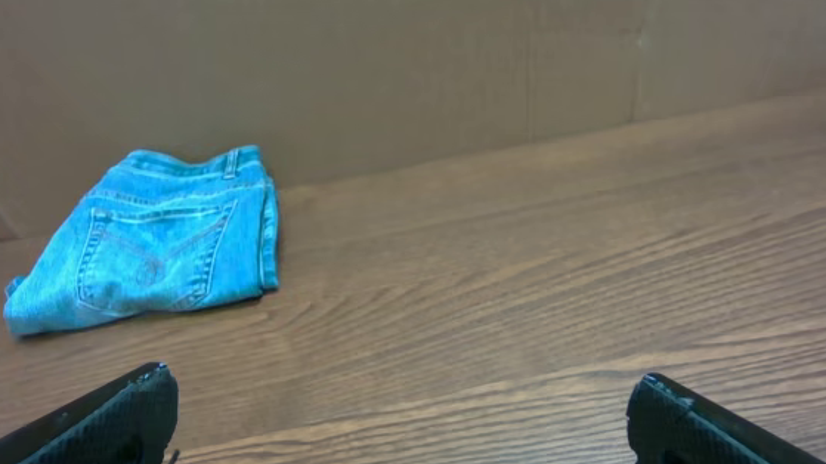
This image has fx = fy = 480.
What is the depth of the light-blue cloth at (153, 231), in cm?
44.3
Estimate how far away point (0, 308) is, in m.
0.468
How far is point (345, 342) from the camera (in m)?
0.358
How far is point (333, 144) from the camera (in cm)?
59.7
